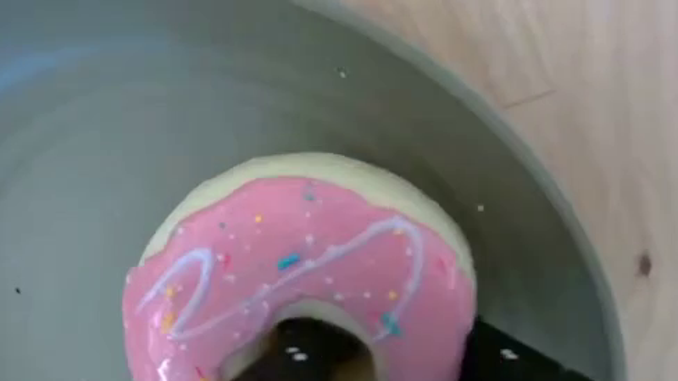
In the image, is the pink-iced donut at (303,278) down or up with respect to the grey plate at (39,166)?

down

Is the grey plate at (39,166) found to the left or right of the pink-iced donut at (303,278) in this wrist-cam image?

left

